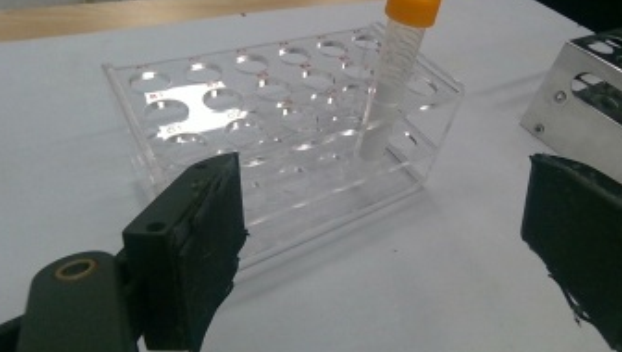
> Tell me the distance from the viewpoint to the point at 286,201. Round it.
The point at 286,201 is at a depth of 8 inches.
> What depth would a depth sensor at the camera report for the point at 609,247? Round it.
In camera coordinates, the point at 609,247 has a depth of 3 inches.
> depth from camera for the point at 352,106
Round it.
The depth at the point at 352,106 is 7 inches.
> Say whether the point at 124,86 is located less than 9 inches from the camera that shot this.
Yes.
